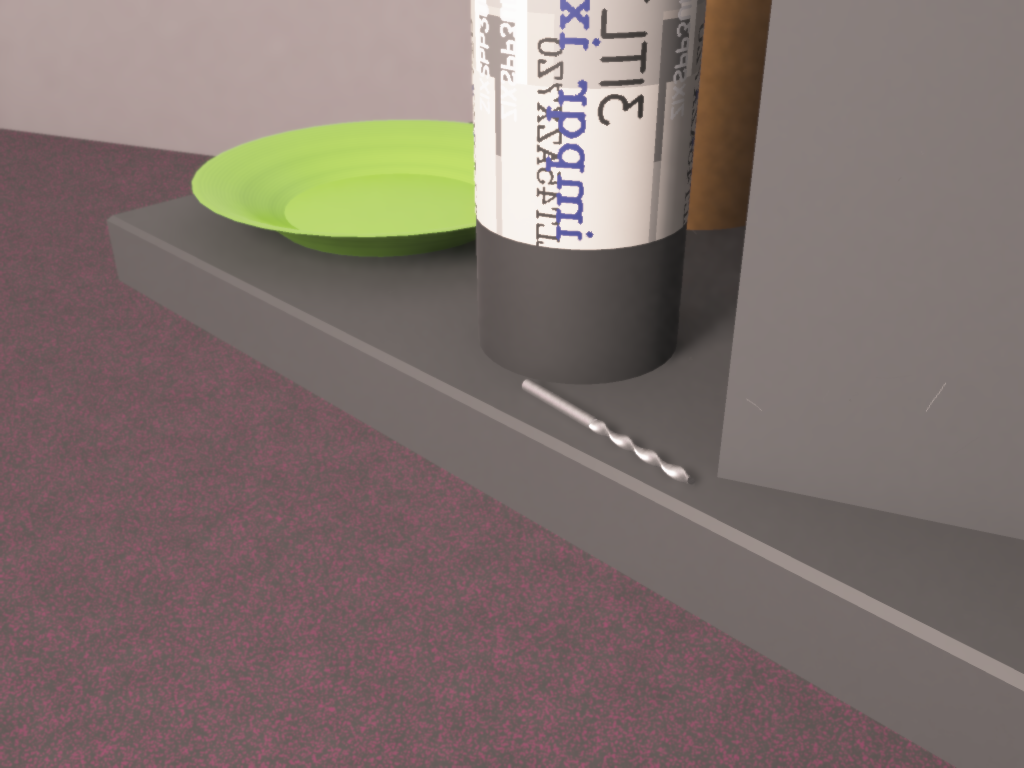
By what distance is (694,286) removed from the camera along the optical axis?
0.339 meters

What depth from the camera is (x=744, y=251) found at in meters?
0.213

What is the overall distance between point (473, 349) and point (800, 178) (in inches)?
4.87

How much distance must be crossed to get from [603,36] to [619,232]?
4.9 centimetres

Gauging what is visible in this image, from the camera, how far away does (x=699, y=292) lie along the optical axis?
0.335 m

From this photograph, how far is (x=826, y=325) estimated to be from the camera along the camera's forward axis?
214 mm

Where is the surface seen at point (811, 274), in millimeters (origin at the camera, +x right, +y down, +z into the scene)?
(62, -23, 210)

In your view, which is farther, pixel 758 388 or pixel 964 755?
pixel 758 388

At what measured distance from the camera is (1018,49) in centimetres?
17.8

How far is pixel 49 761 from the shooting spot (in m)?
1.329

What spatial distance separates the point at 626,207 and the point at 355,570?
1.480 meters

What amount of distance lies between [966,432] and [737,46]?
191 mm

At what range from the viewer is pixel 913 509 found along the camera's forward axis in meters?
0.226

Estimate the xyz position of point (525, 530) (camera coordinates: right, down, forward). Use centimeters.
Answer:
(2.3, 25.5, 175.7)

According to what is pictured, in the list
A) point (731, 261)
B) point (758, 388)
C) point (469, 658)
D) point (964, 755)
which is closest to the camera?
point (964, 755)

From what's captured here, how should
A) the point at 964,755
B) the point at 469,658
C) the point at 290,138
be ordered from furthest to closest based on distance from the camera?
the point at 469,658
the point at 290,138
the point at 964,755

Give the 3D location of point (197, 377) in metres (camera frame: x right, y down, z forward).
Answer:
(-0.699, -0.014, 2.245)

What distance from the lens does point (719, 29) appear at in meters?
0.350

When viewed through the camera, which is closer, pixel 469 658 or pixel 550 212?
pixel 550 212

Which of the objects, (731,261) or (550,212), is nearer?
(550,212)

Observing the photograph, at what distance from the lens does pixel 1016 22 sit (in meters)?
0.176

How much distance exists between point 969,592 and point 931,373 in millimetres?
45

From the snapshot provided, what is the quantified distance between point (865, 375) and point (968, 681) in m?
0.064
